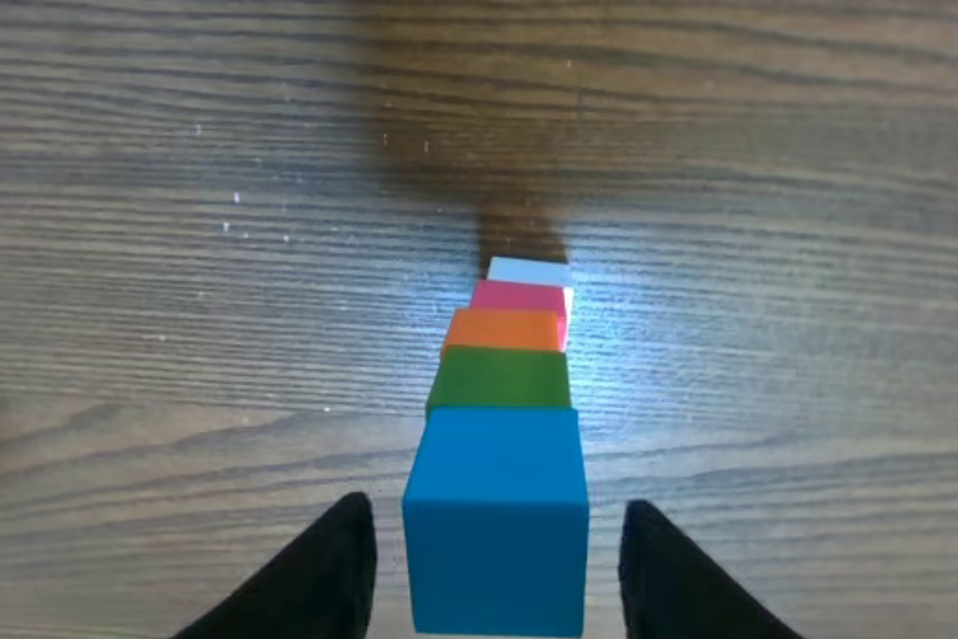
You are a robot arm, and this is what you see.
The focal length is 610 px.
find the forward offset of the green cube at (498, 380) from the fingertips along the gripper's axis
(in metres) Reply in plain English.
Ignoring sideways offset, the green cube at (498, 380) is ahead of the fingertips along the tool axis by 0.026 m.
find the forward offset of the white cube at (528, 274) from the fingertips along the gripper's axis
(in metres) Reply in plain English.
Ignoring sideways offset, the white cube at (528, 274) is ahead of the fingertips along the tool axis by 0.109 m.
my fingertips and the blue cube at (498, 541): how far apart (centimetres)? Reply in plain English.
The separation between the fingertips and the blue cube at (498, 541) measures 1.4 cm.
